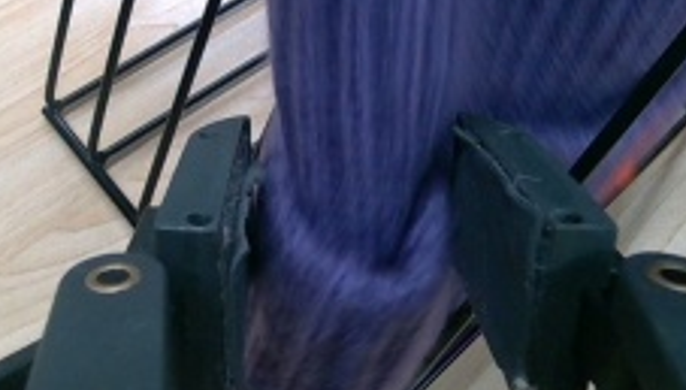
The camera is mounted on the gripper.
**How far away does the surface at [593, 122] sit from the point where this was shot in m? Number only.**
0.124

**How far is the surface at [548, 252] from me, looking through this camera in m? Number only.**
0.070

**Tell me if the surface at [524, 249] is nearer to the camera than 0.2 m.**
Yes

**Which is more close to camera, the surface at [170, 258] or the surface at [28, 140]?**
surface at [170, 258]

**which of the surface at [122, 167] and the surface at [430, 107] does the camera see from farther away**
surface at [122, 167]

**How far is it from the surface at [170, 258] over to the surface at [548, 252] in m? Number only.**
0.040

